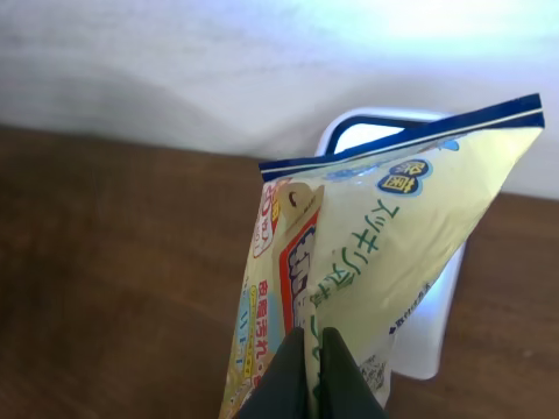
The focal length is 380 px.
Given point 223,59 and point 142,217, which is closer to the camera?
point 223,59

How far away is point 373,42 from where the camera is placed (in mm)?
218

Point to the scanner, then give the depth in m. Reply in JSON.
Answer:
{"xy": [437, 320], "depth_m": 0.174}

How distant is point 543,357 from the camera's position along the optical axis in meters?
0.185

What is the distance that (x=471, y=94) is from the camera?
0.701 ft

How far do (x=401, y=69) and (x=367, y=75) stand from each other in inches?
0.90

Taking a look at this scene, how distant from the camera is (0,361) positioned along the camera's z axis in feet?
1.011

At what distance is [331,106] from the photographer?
273 mm

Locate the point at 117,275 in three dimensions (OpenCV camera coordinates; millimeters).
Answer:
(-134, 55, 325)

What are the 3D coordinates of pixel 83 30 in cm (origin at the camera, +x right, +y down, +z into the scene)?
(-17.0, -15.6, 34.2)

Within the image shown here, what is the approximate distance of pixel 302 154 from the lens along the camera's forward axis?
331 millimetres

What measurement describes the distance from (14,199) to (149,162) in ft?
0.568

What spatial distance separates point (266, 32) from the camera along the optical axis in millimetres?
250

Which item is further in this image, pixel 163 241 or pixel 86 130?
pixel 86 130

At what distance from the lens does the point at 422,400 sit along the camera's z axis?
0.193 metres

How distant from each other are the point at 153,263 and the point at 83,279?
0.218 ft

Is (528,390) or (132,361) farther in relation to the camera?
(132,361)

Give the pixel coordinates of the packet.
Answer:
(367, 256)

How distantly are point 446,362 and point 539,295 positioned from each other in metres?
0.067
